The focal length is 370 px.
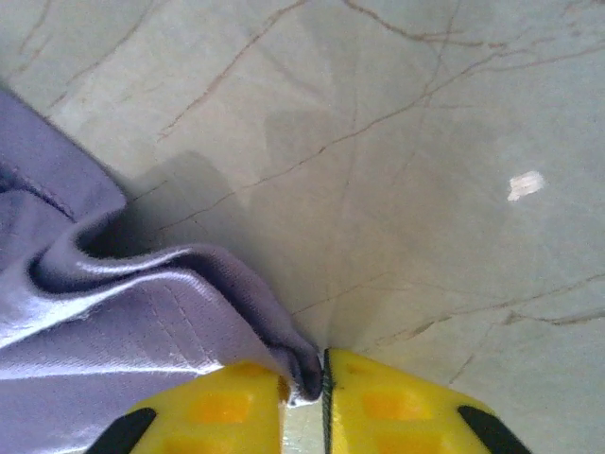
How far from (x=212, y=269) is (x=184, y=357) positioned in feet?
0.086

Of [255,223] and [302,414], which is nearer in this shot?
[255,223]

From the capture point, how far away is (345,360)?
3.22 inches

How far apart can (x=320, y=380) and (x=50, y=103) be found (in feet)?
0.273

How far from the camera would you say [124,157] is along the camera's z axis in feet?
0.239

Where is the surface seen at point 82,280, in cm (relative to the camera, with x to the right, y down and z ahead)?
(-4.3, 1.0, 7.4)

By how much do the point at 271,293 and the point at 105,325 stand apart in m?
0.040

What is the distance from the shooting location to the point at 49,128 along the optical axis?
7.2cm

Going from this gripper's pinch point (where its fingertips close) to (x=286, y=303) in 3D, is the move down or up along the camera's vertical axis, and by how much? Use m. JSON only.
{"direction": "up", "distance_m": 0.018}

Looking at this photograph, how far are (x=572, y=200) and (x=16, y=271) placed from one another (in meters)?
0.102

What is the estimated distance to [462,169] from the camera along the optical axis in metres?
0.062

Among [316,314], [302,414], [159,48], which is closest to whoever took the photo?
[159,48]

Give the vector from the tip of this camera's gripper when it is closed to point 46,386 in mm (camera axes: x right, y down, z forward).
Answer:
(-76, 12, 16)

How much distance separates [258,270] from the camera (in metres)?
0.081

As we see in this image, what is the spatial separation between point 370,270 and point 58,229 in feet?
0.223

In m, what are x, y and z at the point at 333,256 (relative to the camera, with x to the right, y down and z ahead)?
(0.007, 0.006, 0.076)

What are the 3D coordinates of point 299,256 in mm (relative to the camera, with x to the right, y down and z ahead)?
(0, 6, 77)

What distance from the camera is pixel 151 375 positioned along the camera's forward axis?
97mm

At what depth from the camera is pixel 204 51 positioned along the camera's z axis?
60 mm

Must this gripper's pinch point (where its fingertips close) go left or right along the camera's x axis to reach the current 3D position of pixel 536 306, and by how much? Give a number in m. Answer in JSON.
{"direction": "right", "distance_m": 0.046}

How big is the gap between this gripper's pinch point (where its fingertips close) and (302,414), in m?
0.021

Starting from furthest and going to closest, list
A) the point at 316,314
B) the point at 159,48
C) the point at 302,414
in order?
the point at 302,414, the point at 316,314, the point at 159,48

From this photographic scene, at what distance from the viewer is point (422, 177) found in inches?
2.52

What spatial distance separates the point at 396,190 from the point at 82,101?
0.060 m

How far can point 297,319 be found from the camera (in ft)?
0.284

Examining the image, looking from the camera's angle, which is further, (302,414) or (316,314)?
(302,414)
